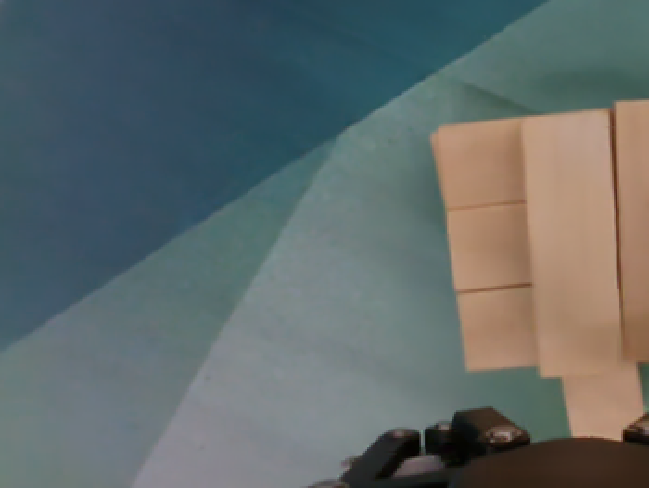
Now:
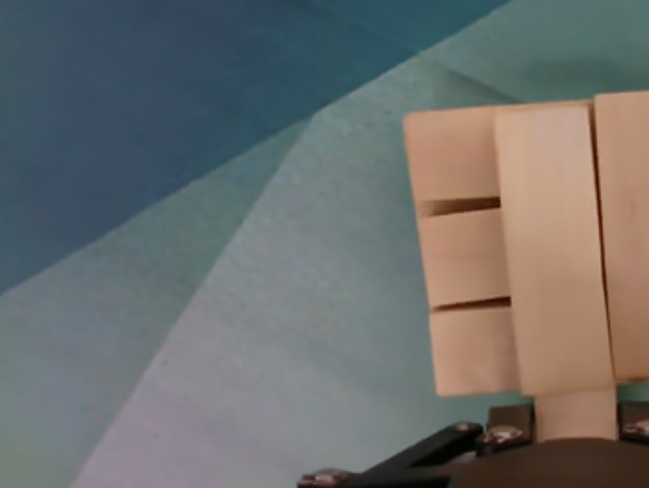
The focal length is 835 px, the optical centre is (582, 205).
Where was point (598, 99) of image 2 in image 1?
[618, 107]
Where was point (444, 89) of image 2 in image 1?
[461, 104]
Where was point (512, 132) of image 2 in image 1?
[538, 141]
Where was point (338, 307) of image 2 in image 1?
[372, 314]
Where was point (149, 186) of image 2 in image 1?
[185, 210]
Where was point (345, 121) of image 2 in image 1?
[370, 138]
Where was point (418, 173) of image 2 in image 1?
[448, 183]
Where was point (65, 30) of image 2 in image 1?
[95, 65]
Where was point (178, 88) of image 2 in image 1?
[208, 115]
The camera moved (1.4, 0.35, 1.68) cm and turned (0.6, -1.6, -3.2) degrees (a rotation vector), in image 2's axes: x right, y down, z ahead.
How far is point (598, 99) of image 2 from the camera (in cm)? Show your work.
Same point in image 1: (618, 107)
Lens distortion: small
Corrected for the turn = (618, 107) rotated by (-0.6, 1.6, 3.2) degrees = (647, 119)
Shift in x = 647 - 598 = 49 px
Pixels from centre = 647 - 582 = 65 px
Depth = (focal length * move right - pixels from centre * move ahead) / shift = (835 * 1.4 - 65 * 1.68) / 49 = (1169 - 109.2) / 49 = 1059.8 / 49 = 21.6 cm
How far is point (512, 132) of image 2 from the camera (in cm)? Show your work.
Same point in image 1: (538, 141)
Lens distortion: small
Corrected for the turn = (538, 141) rotated by (-0.6, 1.6, 3.2) degrees = (565, 148)
Shift in x = 565 - 512 = 53 px
Pixels from centre = 565 - 582 = -17 px
Depth = (focal length * move right - pixels from centre * move ahead) / shift = (835 * 1.4 - (-17) * 1.68) / 53 = (1169 - (-28.56)) / 53 = 1197.56 / 53 = 22.6 cm
